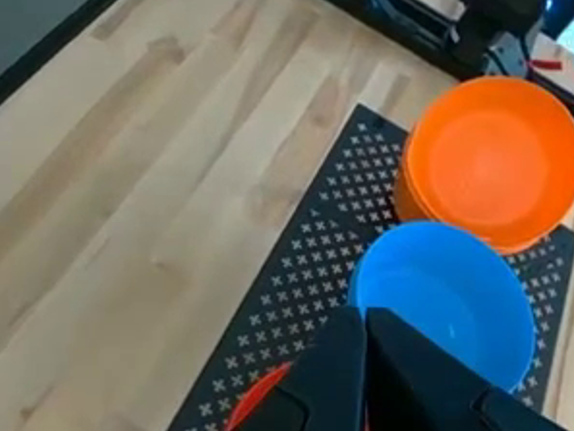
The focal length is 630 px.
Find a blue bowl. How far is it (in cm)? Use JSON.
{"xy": [430, 275], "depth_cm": 42.3}
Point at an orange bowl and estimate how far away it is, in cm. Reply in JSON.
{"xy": [495, 159], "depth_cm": 46.9}
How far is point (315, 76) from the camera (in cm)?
71.2
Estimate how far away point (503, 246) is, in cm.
43.5
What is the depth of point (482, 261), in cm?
41.1
